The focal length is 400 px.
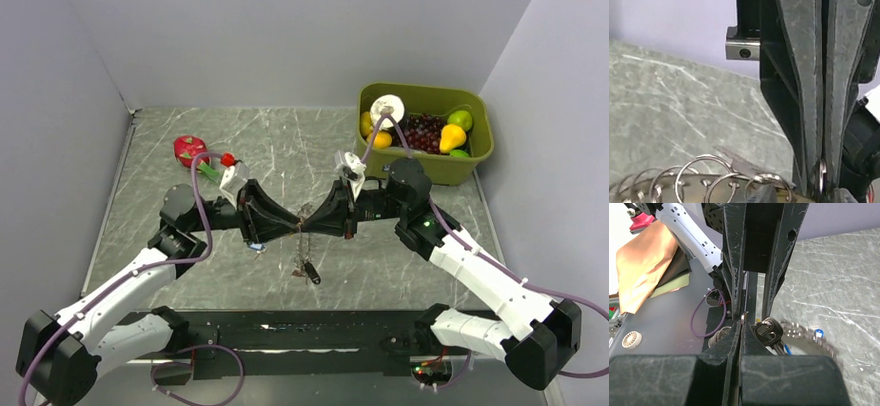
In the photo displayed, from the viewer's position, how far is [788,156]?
62.1 cm

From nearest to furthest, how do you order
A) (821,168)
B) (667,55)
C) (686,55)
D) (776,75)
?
(821,168) → (776,75) → (667,55) → (686,55)

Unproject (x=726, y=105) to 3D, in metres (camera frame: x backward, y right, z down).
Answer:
(-0.688, -0.028, 0.008)

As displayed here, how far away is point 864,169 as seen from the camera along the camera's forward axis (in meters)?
0.494

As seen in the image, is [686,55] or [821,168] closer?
[821,168]

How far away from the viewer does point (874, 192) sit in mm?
583

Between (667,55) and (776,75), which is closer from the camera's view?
(776,75)

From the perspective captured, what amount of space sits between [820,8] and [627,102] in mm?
528

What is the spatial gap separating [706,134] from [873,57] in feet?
1.459

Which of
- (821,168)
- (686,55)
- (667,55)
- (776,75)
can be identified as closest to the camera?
(821,168)

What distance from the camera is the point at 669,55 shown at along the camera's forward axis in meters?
0.764

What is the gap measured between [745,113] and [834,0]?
532 mm

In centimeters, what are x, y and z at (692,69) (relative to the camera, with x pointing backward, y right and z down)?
(-74.5, -8.9, -5.4)

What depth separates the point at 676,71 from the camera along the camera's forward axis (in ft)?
2.402

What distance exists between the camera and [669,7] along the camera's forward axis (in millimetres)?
766

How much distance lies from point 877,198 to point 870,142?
147mm

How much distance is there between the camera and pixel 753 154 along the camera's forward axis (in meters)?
0.606

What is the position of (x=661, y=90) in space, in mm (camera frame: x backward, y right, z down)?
(-682, -130, -16)

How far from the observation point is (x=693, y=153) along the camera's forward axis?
58.3 cm

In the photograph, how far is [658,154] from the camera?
22.41 inches

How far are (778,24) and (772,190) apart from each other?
0.258ft

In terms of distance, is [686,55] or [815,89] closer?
[815,89]
